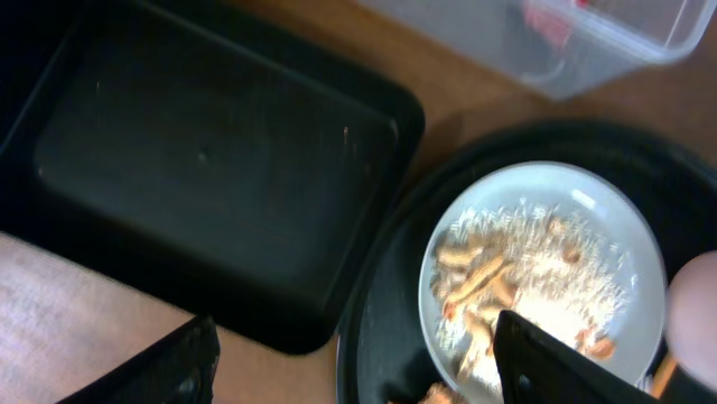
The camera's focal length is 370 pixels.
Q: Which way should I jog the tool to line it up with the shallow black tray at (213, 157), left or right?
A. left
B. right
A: A.
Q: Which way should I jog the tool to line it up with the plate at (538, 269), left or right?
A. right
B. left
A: A.
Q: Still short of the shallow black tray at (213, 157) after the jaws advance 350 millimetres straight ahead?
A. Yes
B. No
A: B.
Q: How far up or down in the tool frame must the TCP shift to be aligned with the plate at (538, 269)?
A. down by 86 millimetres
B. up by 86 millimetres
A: A.
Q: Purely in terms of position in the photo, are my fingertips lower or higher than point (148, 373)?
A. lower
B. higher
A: B.
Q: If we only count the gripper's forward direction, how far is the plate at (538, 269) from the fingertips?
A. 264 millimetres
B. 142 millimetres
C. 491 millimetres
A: B.
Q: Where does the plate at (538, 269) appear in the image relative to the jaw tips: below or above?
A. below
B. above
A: B.
